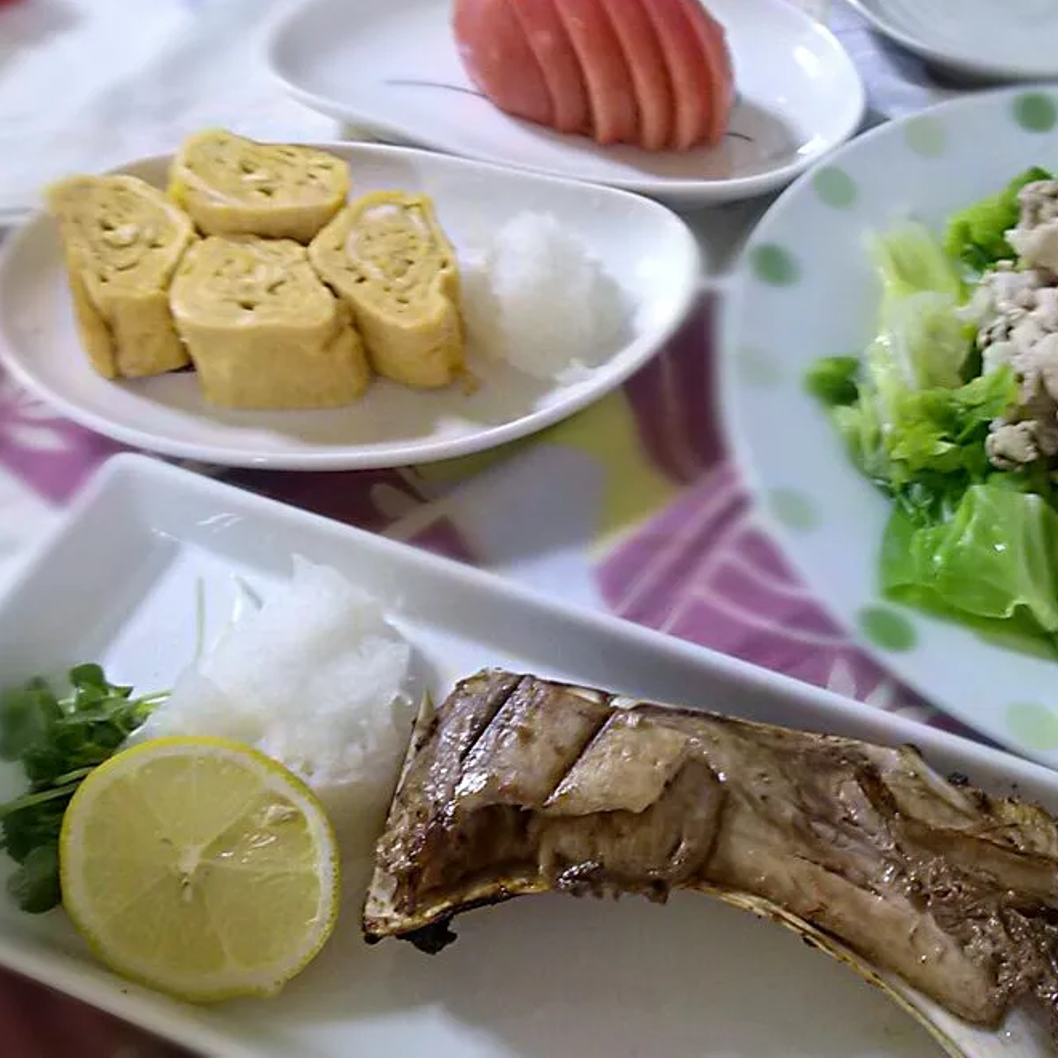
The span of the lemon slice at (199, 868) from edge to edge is 6 cm.
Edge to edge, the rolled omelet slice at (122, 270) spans 3 cm.
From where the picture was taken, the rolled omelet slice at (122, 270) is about 46 cm away.
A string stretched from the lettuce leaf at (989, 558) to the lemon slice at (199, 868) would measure 18 cm.
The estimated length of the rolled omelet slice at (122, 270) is 5 cm.
